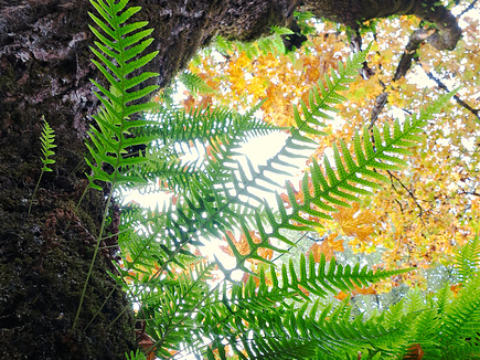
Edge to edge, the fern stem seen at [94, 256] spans 0.2cm.
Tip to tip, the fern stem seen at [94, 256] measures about 11.8cm.
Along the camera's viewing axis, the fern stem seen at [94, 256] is 34.9cm out.
